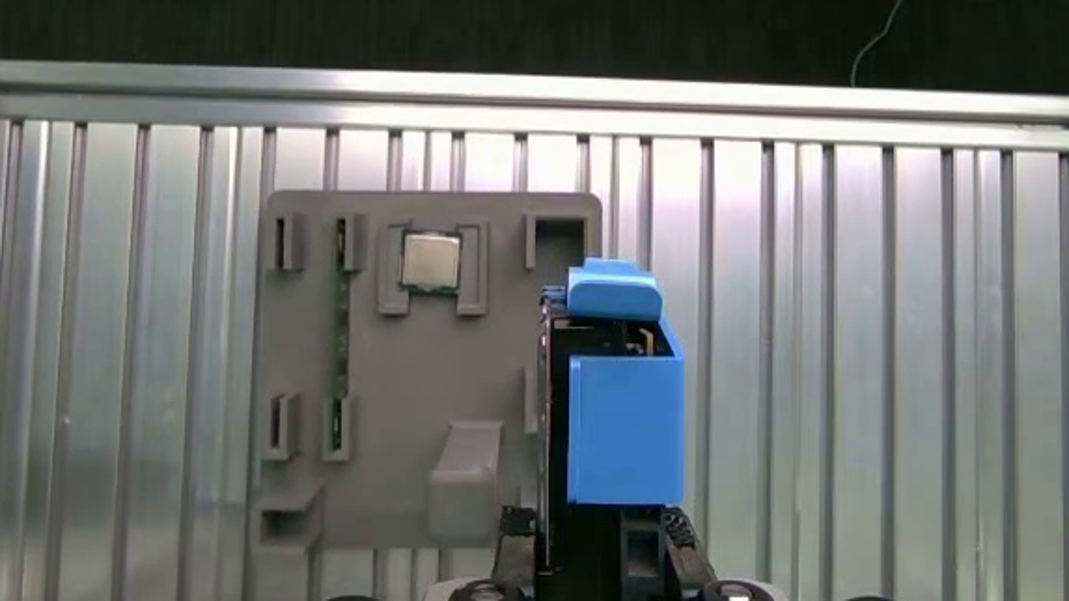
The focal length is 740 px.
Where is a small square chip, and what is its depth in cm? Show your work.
Position in the image: (431, 260)
Edge pixels: (429, 292), (432, 233)
Span in the image = sqrt((432 - 429)^2 + (292 - 233)^2) = 59 px
Actual span ≈ 3.6 cm
Distance = focal length * actual span / span in the image = 740 * 3.6 / 59 = 45.2 cm
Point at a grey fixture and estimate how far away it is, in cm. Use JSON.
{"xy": [402, 404], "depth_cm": 44.8}
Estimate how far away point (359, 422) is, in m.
0.45
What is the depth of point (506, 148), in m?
0.47
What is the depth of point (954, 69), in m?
1.32
